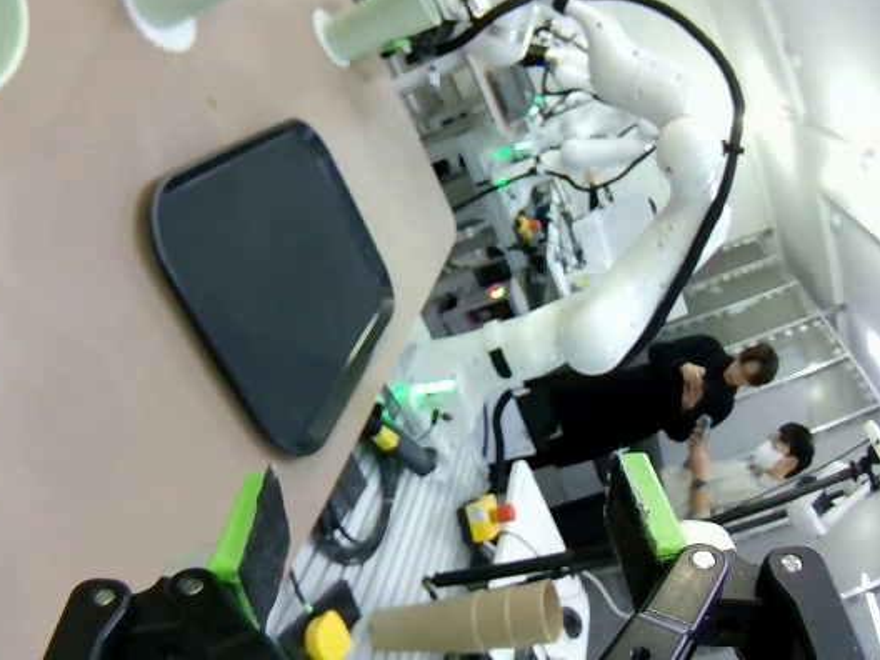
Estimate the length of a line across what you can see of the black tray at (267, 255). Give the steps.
Real size ~ 26.5 cm
Edges: (216, 153), (343, 407)
Apparent size = sqrt((343 - 216)**2 + (407 - 153)**2) = 284 px
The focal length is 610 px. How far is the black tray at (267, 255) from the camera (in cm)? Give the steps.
Depth = focal length * real size / apparent size = 610 * 26.5 / 284 = 56.9 cm
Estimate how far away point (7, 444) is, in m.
0.271
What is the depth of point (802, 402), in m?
3.263
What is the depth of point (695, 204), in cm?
86.6
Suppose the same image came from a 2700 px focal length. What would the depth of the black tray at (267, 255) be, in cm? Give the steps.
Depth = focal length * real size / apparent size = 2700 * 26.5 / 284 = 251.9 cm
